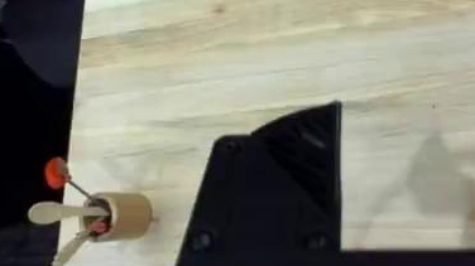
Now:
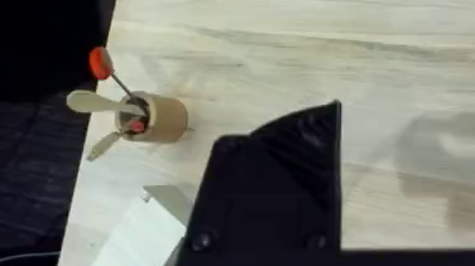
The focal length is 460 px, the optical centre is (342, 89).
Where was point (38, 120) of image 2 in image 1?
[28, 241]
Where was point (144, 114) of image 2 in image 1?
[107, 213]
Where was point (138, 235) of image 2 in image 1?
out of view
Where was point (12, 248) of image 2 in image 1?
out of view
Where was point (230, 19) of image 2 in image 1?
[179, 108]
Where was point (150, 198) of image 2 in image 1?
out of view
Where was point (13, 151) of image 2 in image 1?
out of view
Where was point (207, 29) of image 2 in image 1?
[159, 121]
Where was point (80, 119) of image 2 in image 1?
hidden
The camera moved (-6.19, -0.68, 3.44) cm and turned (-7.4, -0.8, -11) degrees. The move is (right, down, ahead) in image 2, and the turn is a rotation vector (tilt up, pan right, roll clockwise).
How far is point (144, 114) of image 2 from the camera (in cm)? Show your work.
Same point in image 1: (107, 213)
Lens distortion: small
With the camera's turn undone = (107, 213) rotated by (7.4, 0.8, 11) degrees = (106, 106)
Parallax in x = 106 − 144 = -38 px
Pixels from centre = 106 − 342 = -236 px
Depth = (focal length × move right − pixels from centre × move ahead) ÷ parallax = (460 × (-6.19) − (-236) × 3.44) ÷ (-38) = (-2847.4 − (-811.84)) ÷ (-38) = -2035.56 ÷ (-38) = 53.6 cm
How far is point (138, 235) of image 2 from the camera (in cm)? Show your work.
Same point in image 1: out of view, so can't triangulate
Depth ≈ 50.7 cm
